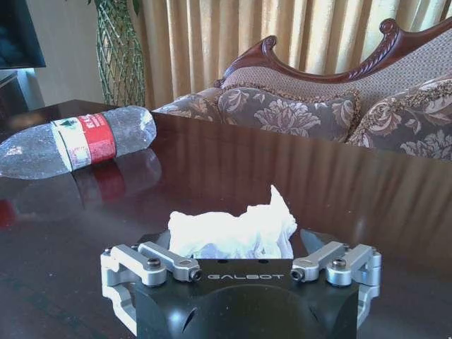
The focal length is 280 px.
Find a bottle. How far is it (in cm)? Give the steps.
Pixel: (54, 148)
Edges: (69, 118), (82, 166)
Size in the image = sqrt((82 - 69)^2 + (166 - 118)^2) = 50 px
Actual size: about 6.1 cm
Depth = focal length * actual size / size in the image = 280 * 6.1 / 50 = 34.2 cm
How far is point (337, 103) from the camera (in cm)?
129.1
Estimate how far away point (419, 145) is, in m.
1.09
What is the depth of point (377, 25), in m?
1.68
